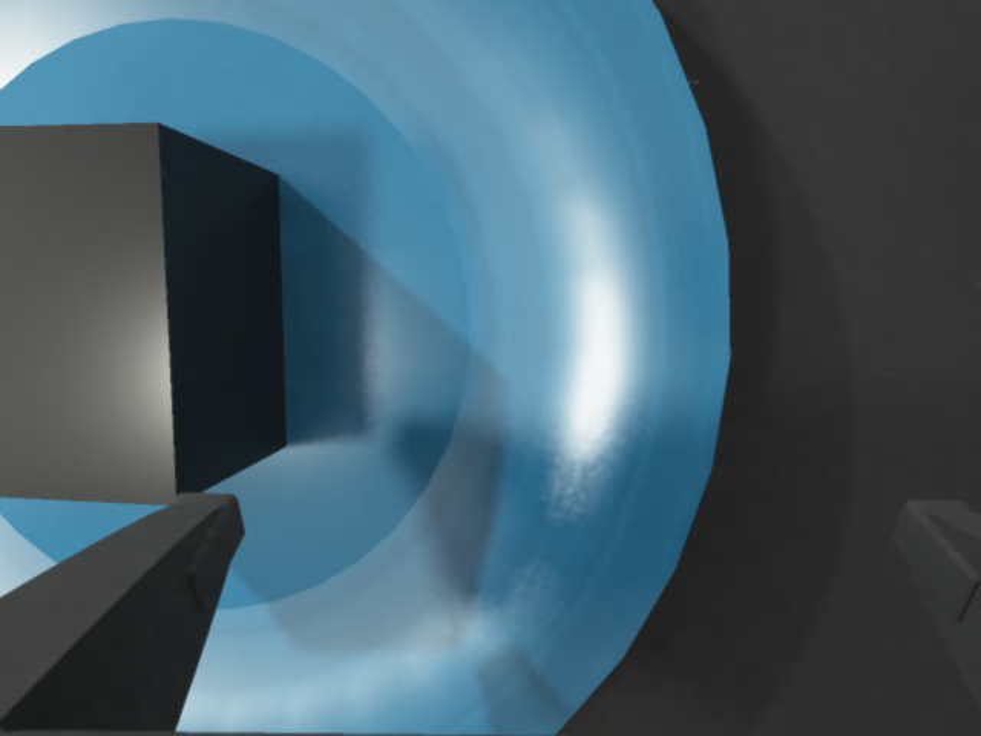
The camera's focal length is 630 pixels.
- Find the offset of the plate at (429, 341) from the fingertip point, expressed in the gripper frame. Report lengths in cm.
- left by 2.5 centimetres, up by 0.9 centimetres, forward by 4.6 centimetres
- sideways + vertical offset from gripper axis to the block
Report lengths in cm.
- left by 6.8 centimetres, up by 2.8 centimetres
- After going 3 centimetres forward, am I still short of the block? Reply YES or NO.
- NO
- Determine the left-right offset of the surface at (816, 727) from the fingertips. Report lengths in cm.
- right by 5.9 centimetres
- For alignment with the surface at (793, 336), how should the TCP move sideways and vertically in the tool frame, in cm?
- right by 5.0 centimetres, up by 1.2 centimetres
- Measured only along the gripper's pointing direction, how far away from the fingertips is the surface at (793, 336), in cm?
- 4.2 centimetres
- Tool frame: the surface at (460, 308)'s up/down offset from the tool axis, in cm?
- up by 1.6 centimetres
